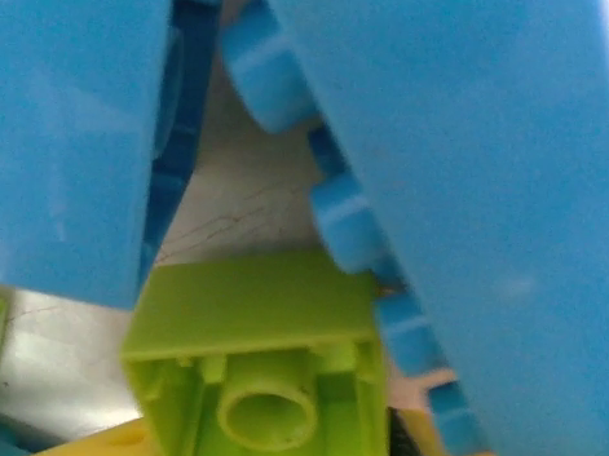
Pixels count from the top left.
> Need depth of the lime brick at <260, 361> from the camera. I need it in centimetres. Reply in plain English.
The depth is 6.4 centimeters.
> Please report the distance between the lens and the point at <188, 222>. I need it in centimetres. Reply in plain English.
7.6 centimeters from the camera.
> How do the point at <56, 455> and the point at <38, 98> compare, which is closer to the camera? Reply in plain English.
Closer: the point at <38, 98>
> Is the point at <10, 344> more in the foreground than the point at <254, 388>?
No
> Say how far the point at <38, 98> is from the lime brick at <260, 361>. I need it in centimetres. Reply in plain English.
Looks like 4.2 centimeters.
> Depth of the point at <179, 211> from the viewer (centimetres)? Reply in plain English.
7.5 centimeters.
